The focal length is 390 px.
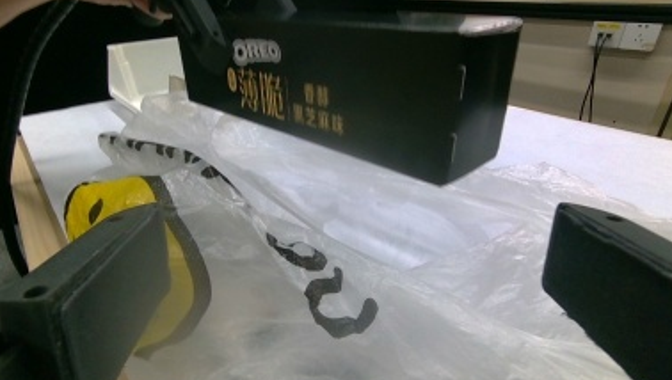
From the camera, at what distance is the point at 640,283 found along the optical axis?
2.63 inches

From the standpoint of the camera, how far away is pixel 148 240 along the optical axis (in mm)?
78

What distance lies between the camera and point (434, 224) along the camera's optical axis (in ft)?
0.907

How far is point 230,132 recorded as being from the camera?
0.402m

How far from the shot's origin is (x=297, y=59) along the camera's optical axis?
17.1cm

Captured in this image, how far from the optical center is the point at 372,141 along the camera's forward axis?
157 mm

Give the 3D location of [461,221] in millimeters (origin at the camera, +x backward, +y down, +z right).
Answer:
(-280, 22, 89)

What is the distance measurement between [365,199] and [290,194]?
62 millimetres

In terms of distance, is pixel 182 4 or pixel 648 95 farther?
pixel 648 95

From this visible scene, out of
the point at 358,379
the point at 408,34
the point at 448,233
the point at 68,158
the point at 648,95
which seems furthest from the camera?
the point at 648,95

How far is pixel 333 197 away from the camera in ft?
1.031

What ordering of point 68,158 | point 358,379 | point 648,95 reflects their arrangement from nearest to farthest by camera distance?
1. point 358,379
2. point 68,158
3. point 648,95

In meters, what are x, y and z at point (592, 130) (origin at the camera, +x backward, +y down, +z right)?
(-0.428, -0.065, 0.278)

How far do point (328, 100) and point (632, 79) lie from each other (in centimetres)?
147.3

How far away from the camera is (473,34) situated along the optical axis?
0.126 m

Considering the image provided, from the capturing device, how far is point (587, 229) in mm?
79

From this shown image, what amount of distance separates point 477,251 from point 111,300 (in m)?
0.225

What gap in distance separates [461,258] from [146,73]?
21.56 inches

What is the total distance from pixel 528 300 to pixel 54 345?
21.9 cm

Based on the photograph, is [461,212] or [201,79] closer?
[201,79]

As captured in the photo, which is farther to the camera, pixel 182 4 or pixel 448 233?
pixel 448 233

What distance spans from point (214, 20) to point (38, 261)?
0.681 ft

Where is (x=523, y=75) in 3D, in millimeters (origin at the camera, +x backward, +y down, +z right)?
(-1454, -425, 693)
